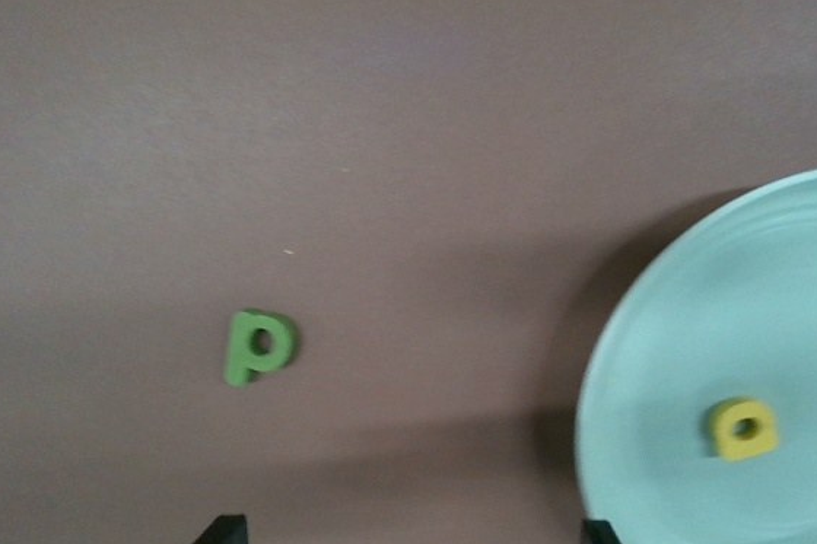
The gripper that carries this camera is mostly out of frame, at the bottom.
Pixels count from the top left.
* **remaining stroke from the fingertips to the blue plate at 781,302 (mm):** 69
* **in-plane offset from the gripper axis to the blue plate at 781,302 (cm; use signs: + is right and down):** (14.3, -6.1)
